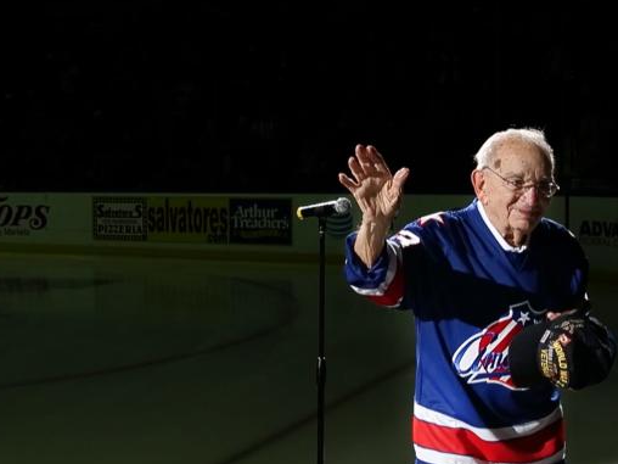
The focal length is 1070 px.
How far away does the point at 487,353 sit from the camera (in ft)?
7.87

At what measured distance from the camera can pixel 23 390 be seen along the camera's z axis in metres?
6.89

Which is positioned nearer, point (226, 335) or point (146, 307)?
point (226, 335)

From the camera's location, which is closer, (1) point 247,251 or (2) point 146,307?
(2) point 146,307

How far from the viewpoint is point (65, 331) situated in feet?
30.5

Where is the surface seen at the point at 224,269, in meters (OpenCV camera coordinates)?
(-1.19, 0.53, 14.99)

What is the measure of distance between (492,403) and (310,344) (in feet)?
21.1

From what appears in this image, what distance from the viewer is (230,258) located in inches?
638

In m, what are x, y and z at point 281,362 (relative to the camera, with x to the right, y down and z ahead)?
(-0.20, 0.96, 7.95)

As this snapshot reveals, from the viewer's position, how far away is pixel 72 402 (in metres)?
6.56

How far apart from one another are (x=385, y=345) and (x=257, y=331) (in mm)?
1270

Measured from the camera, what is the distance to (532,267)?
7.94ft

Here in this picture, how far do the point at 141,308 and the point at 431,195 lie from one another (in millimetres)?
5448

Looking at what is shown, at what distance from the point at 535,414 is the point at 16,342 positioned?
694 centimetres

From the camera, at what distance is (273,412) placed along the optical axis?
6.31 metres

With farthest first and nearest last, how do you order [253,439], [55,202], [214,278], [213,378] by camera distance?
[55,202] > [214,278] > [213,378] > [253,439]

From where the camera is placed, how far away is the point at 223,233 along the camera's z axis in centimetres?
1631

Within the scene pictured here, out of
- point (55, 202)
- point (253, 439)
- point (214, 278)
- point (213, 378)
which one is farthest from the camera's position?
point (55, 202)

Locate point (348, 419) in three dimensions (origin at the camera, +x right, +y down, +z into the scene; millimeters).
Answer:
(223, 1068, 6159)

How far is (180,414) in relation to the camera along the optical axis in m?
6.23

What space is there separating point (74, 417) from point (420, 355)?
4044 millimetres

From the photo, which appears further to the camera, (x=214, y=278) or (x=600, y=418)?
(x=214, y=278)

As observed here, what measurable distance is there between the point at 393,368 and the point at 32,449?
305cm
